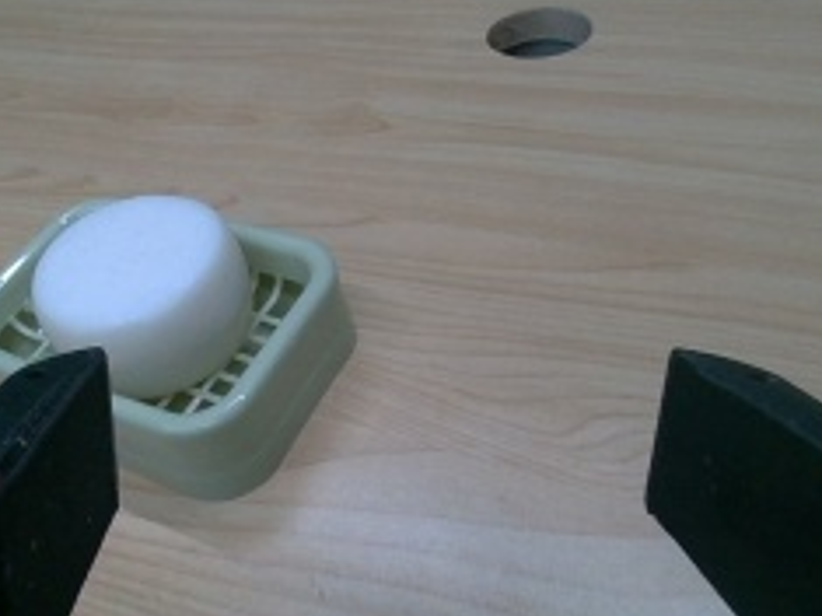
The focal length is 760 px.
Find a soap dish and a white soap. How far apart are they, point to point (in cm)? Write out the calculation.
Soap dish: pixel (236, 439), depth ≈ 21.5 cm
White soap: pixel (141, 292), depth ≈ 21.9 cm
Difference across the image ≈ 5.0 cm
Depth difference = 21.9 - 21.5 = 0.4 cm
Total distance = √(difference across the image² + depth difference²) = √(5.0² + 0.4²) = 5.0 cm
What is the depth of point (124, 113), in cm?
39.8
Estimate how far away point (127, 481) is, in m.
0.24
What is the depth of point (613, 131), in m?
0.31
